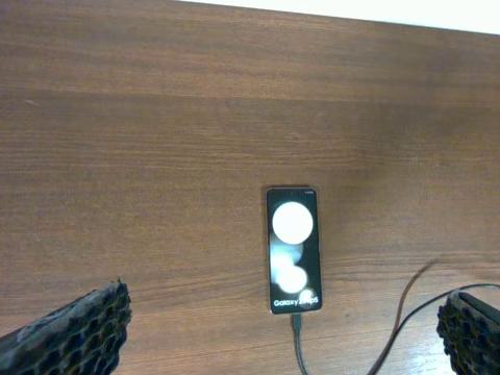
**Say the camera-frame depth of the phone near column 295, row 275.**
Around 45.0 cm.

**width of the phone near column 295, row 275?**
Around 6.9 cm, I'd say.

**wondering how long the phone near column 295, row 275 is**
around 16.5 cm

